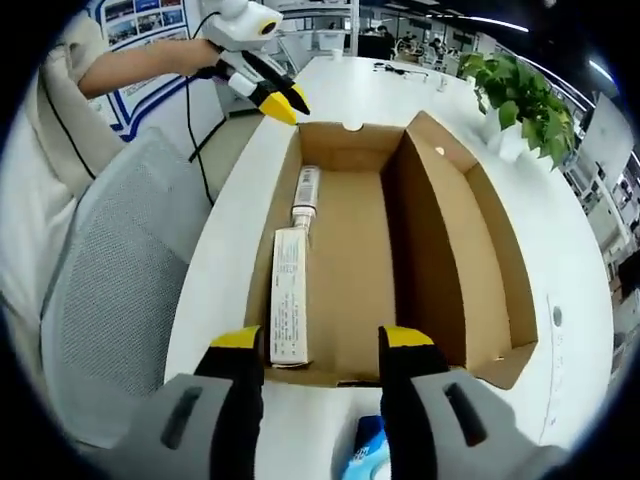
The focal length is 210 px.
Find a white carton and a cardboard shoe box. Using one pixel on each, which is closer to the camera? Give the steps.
White carton: at (287, 330), depth ≈ 14.3 cm
Cardboard shoe box: at (414, 249), depth ≈ 21.6 cm
Compare the depths: 14.3 < 21.6
Closer: white carton
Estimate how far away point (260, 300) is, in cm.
15.2
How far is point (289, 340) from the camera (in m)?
0.139
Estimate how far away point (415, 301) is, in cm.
19.4
